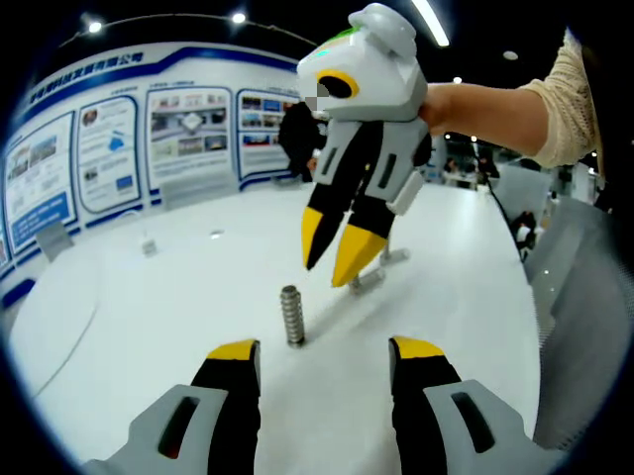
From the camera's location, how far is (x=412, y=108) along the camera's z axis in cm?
10.2

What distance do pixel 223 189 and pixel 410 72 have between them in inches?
42.89

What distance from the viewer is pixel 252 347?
9.4 centimetres

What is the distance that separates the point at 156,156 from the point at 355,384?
7.091 feet

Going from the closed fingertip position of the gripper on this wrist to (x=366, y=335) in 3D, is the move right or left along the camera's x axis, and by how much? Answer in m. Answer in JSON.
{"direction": "right", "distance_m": 0.037}

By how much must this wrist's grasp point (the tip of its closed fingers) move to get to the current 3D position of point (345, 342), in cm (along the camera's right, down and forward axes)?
(1.8, 2.7, 4.8)

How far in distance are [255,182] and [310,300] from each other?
7.525 ft

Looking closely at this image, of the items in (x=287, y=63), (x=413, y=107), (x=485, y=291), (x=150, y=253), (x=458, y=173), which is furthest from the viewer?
(x=458, y=173)

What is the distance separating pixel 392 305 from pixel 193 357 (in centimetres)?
20.1

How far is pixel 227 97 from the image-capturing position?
1686 millimetres

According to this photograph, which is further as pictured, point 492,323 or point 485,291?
point 485,291

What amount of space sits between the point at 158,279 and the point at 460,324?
15.79 inches

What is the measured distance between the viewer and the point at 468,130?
0.148m

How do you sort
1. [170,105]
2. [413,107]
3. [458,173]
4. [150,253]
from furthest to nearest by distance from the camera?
[458,173], [170,105], [150,253], [413,107]

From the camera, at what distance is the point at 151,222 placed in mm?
623

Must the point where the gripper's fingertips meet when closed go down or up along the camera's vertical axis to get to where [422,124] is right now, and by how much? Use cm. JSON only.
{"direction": "up", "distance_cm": 13.5}

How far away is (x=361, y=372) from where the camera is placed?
13.4 centimetres

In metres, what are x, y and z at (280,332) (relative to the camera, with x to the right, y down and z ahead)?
(-0.036, 0.082, 0.178)

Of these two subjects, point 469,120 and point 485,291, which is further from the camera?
point 485,291

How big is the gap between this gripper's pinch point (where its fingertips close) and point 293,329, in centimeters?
4.5

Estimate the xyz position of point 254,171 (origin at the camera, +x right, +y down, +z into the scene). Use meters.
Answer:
(-0.747, -0.799, 2.216)

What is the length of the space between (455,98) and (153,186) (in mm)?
2150

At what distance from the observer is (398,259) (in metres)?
0.298

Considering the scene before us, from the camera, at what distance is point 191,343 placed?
0.152 metres

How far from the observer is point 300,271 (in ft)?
0.921

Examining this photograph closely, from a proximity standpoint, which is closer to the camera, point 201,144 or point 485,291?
point 485,291

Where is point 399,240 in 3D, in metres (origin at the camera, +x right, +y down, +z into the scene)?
(0.148, -0.002, 0.372)
